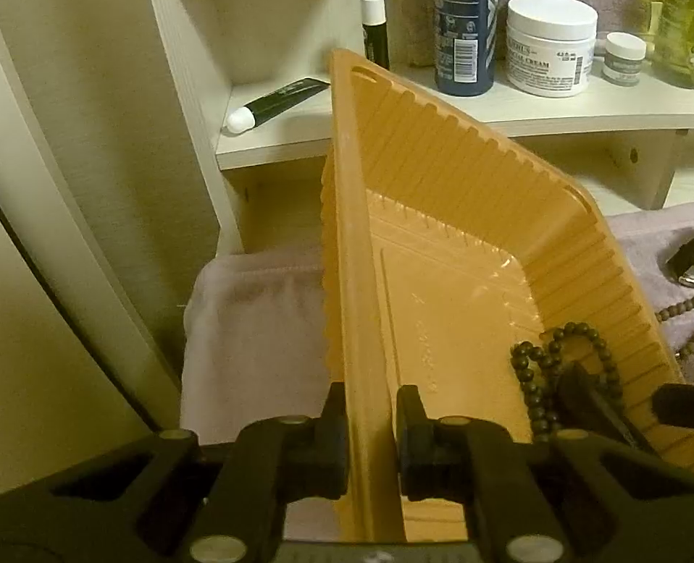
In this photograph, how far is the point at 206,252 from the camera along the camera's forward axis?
523 millimetres

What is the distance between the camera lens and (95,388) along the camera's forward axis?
53.4 cm

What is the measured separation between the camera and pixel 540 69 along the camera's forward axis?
1.071 feet

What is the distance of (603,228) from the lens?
331 mm

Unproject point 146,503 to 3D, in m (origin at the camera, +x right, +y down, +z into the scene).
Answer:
(-0.030, 0.032, 0.071)

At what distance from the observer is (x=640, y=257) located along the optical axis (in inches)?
14.20

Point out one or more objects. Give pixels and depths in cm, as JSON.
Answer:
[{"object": "pale mauve towel", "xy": [653, 249], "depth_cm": 36.5}, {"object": "cream wooden shelf", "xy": [535, 111], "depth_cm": 33.0}, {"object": "orange tray", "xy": [450, 268], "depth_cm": 31.4}]

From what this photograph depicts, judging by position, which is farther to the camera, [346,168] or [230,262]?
[230,262]

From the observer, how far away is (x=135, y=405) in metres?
0.63

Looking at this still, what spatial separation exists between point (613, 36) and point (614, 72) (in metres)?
0.03

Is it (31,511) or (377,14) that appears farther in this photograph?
(377,14)

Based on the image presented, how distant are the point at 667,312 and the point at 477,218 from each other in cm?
14.8

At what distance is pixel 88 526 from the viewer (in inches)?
2.50

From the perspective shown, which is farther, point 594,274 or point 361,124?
point 594,274

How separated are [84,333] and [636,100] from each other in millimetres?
553

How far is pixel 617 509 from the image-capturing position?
0.06 meters

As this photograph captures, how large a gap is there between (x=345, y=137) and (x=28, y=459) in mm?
397

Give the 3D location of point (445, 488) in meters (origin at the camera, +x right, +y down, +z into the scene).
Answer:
(0.018, 0.039, 0.094)
